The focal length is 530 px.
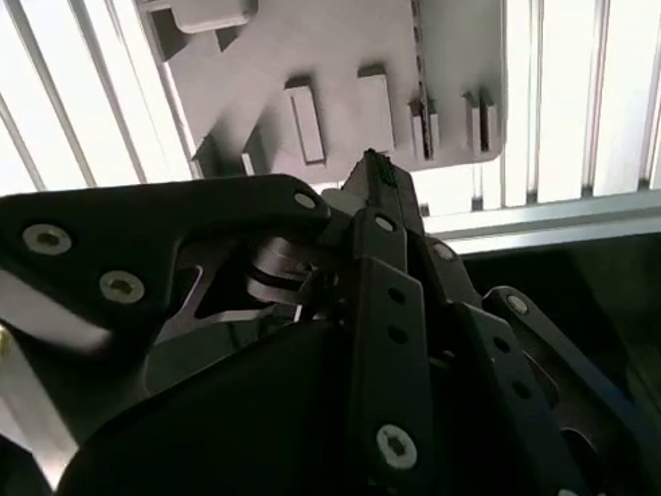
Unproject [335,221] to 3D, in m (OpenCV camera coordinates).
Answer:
(0.001, -0.006, 0.126)

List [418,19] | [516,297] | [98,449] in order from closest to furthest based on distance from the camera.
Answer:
[98,449] → [516,297] → [418,19]

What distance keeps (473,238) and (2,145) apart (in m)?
0.352

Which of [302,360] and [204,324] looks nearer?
[302,360]

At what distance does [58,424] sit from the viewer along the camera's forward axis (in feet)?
0.230

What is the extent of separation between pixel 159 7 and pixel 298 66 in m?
0.090

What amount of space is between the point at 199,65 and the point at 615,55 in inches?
10.33

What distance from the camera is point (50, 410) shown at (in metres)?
0.071

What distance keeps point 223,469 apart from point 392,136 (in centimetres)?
30.1

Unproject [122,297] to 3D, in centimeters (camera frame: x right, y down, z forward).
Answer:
(-2.9, 0.7, 7.5)

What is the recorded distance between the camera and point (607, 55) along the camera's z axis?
1.056ft

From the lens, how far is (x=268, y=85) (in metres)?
0.339

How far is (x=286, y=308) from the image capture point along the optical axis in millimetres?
117

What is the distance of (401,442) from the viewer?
0.069 meters

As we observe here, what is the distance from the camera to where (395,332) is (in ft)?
0.292

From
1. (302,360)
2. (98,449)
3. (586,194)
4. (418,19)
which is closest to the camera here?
(98,449)

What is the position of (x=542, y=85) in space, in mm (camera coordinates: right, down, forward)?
(137, -105, 335)

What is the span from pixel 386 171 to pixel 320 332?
82mm

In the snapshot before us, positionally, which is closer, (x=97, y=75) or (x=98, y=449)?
(x=98, y=449)

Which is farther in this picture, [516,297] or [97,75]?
[97,75]

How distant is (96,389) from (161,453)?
1.9 centimetres

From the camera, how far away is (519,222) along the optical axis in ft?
1.298

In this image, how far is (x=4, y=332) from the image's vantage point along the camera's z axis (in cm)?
7.6
